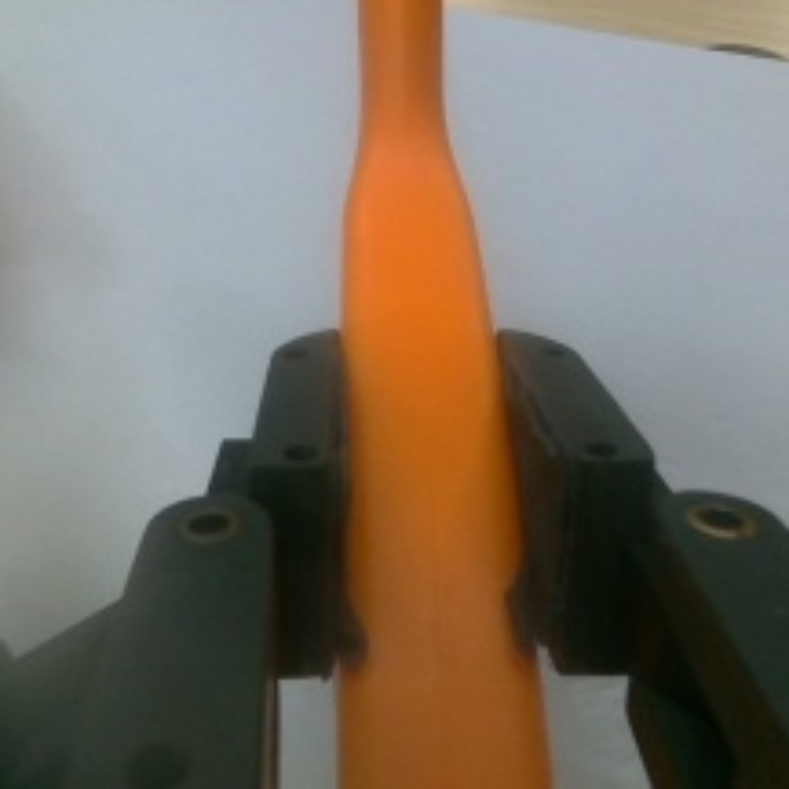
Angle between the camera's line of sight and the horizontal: 53°
